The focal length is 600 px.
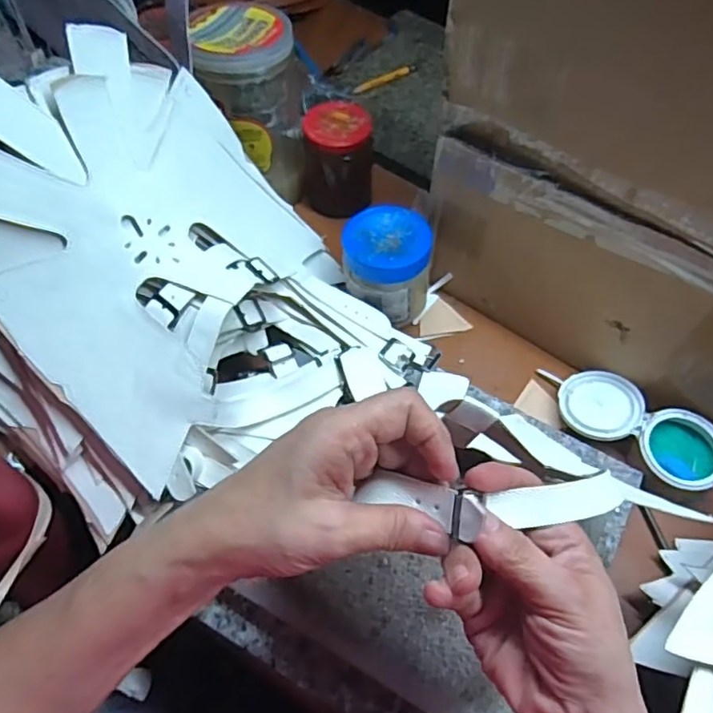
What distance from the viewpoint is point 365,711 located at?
0.362 m

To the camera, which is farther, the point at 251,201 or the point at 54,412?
the point at 251,201

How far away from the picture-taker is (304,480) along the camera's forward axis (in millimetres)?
243

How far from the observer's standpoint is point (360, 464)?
0.827ft

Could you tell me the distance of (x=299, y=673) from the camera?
0.377 metres

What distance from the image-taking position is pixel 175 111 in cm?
45.4

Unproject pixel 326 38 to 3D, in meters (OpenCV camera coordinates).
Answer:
(-0.039, -0.447, 0.870)

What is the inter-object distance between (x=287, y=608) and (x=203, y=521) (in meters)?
0.166

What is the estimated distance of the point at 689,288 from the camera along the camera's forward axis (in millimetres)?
418

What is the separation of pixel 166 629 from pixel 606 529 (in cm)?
32.2

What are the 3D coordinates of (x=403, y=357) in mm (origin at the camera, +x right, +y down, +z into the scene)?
(41, 2, 503)

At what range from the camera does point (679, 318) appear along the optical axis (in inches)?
17.27

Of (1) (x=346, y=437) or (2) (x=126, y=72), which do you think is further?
(2) (x=126, y=72)

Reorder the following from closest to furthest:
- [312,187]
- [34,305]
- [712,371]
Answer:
[34,305] < [712,371] < [312,187]

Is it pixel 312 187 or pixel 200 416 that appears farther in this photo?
pixel 312 187

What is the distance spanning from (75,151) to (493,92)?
0.284 meters

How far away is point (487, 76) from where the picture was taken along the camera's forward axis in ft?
1.363

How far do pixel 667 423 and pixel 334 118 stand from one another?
0.418 meters

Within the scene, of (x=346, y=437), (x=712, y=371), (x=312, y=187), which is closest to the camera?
(x=346, y=437)

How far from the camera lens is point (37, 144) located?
39.3 cm

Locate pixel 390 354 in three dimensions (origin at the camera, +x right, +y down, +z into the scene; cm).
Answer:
(3.0, -0.1, 49.9)

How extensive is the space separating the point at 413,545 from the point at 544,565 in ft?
0.185

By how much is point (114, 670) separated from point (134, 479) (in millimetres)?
171
